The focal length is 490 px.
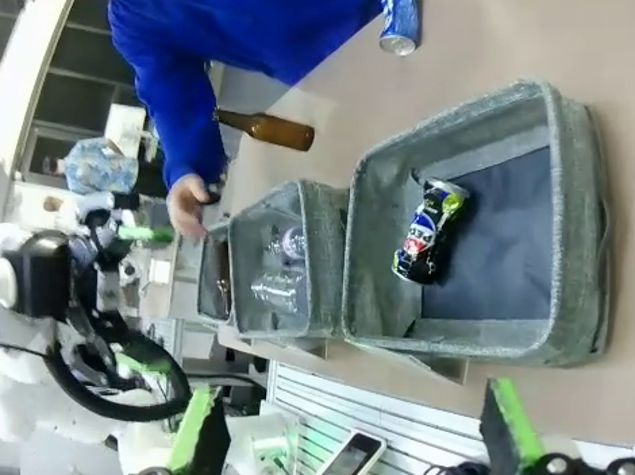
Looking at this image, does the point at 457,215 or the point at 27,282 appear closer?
the point at 27,282

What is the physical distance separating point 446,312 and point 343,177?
0.34 m

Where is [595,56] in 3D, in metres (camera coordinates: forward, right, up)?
(0.379, 0.255, 0.173)

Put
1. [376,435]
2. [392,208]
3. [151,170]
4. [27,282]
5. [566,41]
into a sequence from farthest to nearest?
[151,170], [376,435], [392,208], [566,41], [27,282]

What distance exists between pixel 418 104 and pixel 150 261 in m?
2.17

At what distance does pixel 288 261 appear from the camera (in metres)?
0.89

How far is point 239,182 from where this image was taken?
4.280 feet

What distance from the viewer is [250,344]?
1.05 metres

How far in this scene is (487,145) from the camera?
0.49 m

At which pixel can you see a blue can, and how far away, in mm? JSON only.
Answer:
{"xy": [397, 12], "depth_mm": 632}

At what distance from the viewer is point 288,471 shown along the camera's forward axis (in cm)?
103.1

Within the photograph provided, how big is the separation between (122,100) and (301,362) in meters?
6.11

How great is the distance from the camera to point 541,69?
44.1cm

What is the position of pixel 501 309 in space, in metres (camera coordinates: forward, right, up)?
(0.440, 0.177, -0.069)

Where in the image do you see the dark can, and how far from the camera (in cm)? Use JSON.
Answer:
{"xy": [430, 231], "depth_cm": 49.7}

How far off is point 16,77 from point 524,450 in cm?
652.3

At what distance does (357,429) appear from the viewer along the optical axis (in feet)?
2.77

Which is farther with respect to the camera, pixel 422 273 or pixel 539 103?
pixel 422 273

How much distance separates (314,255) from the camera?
0.64 m
